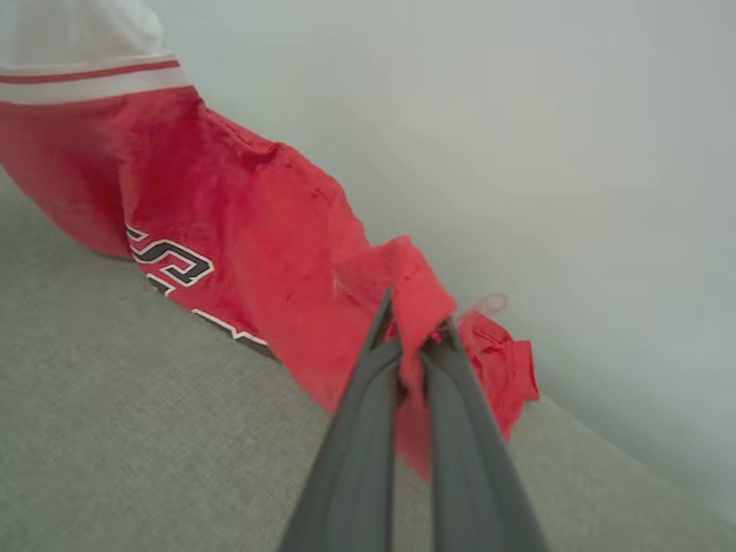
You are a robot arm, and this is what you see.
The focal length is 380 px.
Q: camera to the spot at pixel <230, 101> distance pls
Measure in millimetres. Digits only.
A: 507
Q: I want to know how far the spot at pixel <559, 477> is from the camera. Measure in millimetres. Digits only.
A: 233
Q: Camera distance of the spot at pixel <669, 288>? Measure in millimetres. Digits only.
A: 295
